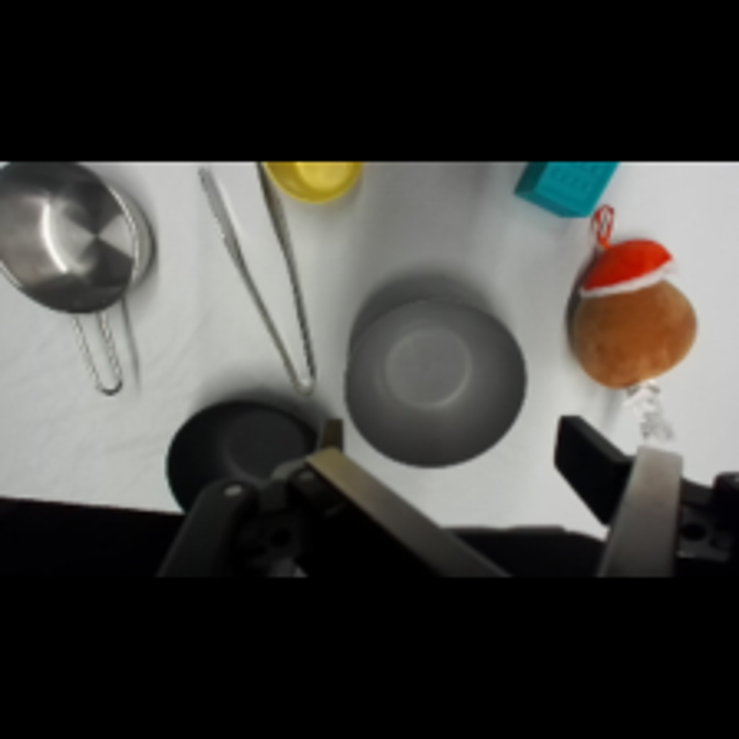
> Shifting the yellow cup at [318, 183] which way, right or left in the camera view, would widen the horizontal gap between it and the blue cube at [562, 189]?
Left
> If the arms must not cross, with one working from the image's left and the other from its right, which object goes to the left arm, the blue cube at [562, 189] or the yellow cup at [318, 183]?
The yellow cup
